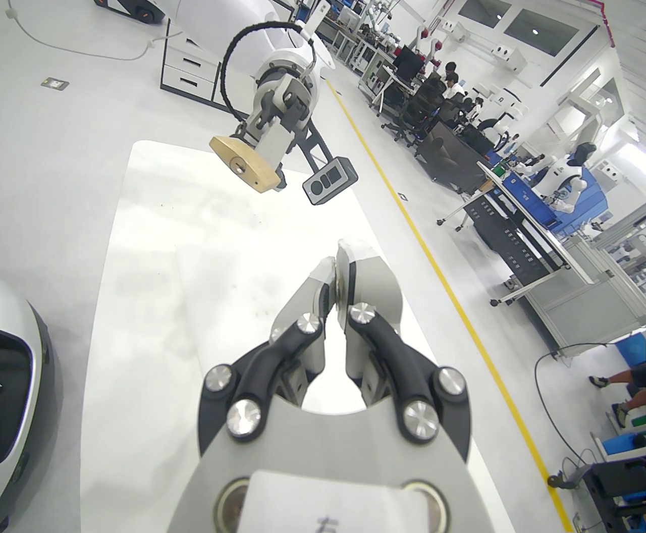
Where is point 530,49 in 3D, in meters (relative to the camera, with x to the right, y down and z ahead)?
(4.515, -4.518, 4.734)

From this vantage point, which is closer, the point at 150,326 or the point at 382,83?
the point at 150,326

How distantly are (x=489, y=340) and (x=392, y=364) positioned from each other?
2414mm

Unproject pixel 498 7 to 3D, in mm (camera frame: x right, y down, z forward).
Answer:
(4095, -5814, 4983)

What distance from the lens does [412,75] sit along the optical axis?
15.836 ft

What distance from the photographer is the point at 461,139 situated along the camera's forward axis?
13.923 feet

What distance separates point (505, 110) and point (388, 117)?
2.30m

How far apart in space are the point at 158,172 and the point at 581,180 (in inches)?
153.10

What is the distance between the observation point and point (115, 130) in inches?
57.55

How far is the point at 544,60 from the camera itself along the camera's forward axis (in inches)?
180.12

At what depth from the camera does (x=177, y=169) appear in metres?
0.52

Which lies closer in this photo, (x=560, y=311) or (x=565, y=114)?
(x=560, y=311)

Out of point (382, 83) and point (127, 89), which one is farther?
point (382, 83)

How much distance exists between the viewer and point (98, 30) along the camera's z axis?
2081 millimetres

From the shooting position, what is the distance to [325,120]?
3339 millimetres

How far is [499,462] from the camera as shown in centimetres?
124.0

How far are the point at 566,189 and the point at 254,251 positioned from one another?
12.432ft
